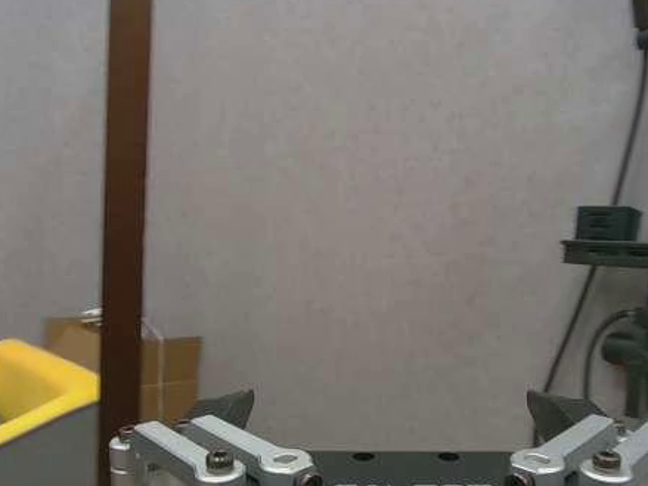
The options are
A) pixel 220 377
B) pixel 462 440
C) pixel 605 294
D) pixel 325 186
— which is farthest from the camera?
pixel 220 377

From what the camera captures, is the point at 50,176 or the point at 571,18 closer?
the point at 571,18

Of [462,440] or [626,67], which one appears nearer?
[626,67]

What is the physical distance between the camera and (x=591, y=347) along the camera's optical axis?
38.78 inches

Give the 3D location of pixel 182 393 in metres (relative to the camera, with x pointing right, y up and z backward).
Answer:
(-0.448, -0.479, -1.844)

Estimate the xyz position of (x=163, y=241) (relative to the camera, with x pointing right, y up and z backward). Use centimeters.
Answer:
(-58.3, 0.4, -214.8)

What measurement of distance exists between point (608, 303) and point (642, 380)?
0.591 ft

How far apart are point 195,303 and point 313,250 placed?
0.600m

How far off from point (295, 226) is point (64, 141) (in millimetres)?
1021

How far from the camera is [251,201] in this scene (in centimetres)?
177.6

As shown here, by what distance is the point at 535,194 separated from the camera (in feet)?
3.667

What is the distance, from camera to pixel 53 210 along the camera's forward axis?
82.77 inches

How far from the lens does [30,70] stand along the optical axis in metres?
2.052

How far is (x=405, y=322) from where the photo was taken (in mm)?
1333

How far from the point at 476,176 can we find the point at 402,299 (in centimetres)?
33.2

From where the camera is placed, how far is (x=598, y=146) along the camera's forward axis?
3.382 ft

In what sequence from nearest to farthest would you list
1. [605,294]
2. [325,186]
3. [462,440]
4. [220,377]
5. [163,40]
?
[605,294] → [462,440] → [325,186] → [220,377] → [163,40]

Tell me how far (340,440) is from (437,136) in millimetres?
793

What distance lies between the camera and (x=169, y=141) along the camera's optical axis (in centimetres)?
214.8

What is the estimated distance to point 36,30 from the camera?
205.7 cm

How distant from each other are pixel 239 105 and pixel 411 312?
0.909 m

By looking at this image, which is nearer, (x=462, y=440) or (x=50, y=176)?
(x=462, y=440)

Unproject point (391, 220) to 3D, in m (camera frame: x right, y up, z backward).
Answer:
(0.163, 0.052, -1.378)
